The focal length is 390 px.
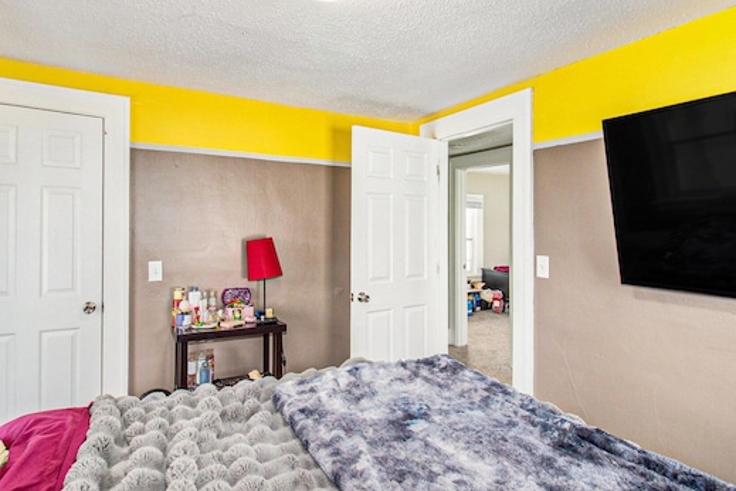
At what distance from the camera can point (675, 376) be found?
1.93 meters

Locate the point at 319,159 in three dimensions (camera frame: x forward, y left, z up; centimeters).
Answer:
(315, 40, 70)

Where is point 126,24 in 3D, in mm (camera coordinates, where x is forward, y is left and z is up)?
(1766, 1140, 1041)

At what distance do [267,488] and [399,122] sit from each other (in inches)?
121

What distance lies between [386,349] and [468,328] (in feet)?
9.72

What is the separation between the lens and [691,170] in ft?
5.54

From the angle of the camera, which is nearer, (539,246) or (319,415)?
(319,415)

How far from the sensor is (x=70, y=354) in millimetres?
2326

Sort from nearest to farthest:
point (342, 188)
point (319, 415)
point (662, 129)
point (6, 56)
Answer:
point (319, 415) → point (662, 129) → point (6, 56) → point (342, 188)

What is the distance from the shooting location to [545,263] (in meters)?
2.45

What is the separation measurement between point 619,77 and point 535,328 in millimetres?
1483

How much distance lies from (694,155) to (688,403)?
112 centimetres

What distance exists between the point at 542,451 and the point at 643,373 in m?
1.09

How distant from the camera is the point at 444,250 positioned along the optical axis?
10.9ft

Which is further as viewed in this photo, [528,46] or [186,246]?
[186,246]

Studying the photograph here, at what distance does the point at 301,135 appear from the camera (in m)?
3.08

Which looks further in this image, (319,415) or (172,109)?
(172,109)

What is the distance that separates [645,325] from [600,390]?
17.8 inches

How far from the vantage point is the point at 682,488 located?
44.9 inches

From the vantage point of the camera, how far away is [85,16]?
1.69 metres

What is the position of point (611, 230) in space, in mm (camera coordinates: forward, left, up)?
(2121, -1274, 82)

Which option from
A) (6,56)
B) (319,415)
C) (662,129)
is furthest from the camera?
(6,56)

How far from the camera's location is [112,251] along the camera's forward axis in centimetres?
241
